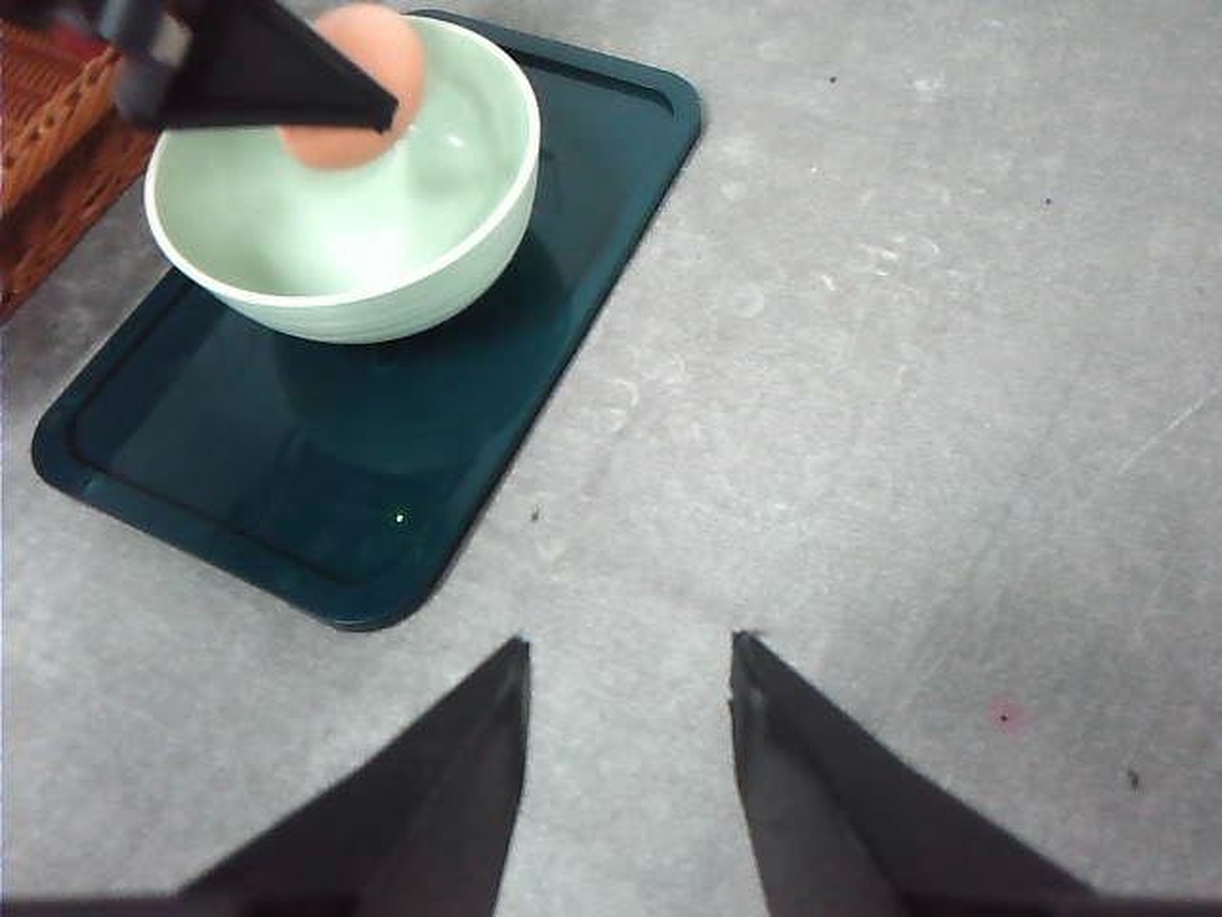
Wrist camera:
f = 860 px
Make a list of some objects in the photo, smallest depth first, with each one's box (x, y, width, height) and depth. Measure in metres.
1. dark green tray: [32, 13, 669, 616], 0.299 m
2. brown wicker basket: [0, 23, 155, 300], 0.330 m
3. light green bowl: [145, 17, 395, 327], 0.343 m

